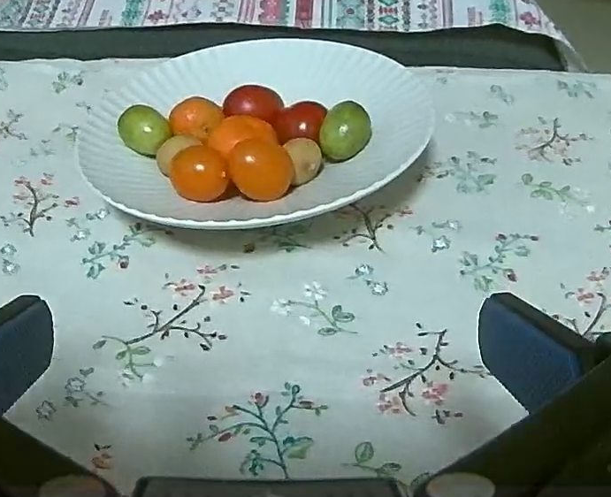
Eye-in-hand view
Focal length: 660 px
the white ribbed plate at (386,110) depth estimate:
15.7 inches.
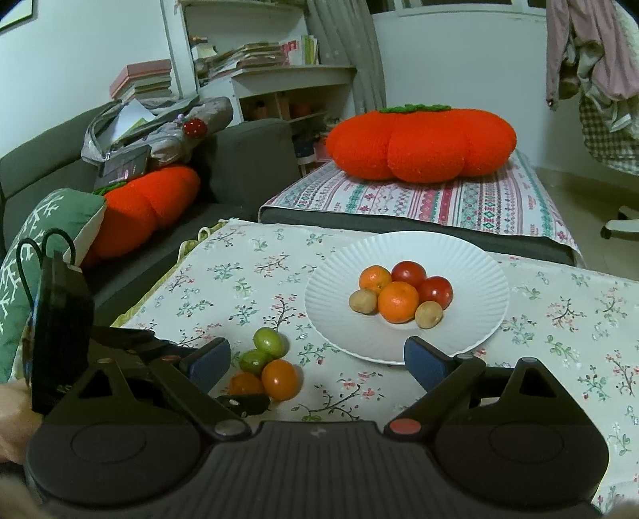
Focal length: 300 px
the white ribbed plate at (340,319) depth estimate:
11.4 inches.
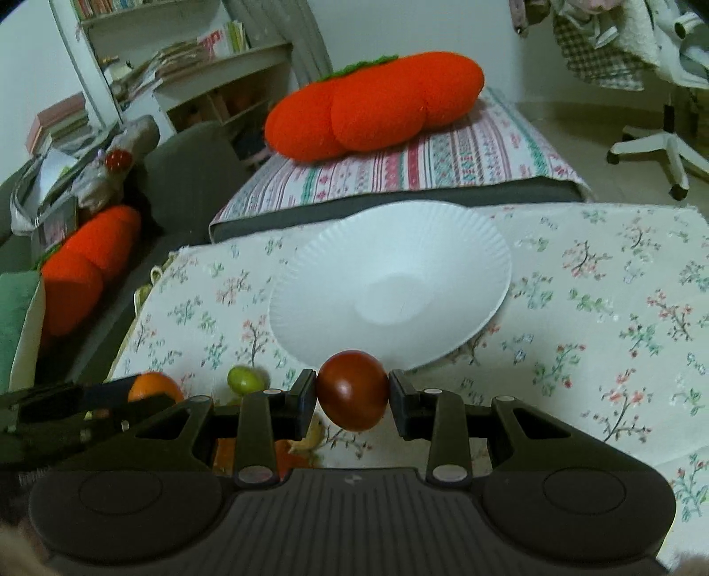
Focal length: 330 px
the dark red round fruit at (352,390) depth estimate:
5.1 inches.
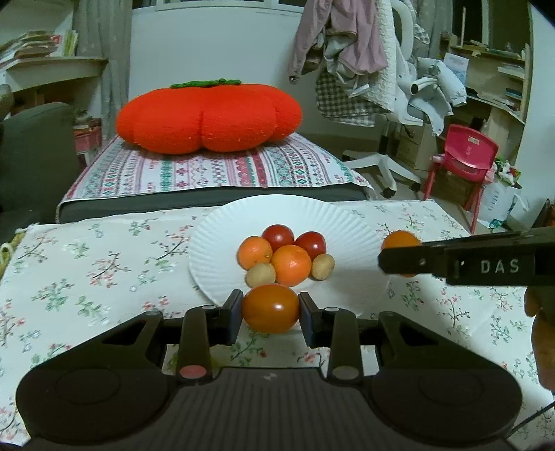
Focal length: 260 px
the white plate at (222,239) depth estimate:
11.5 inches.
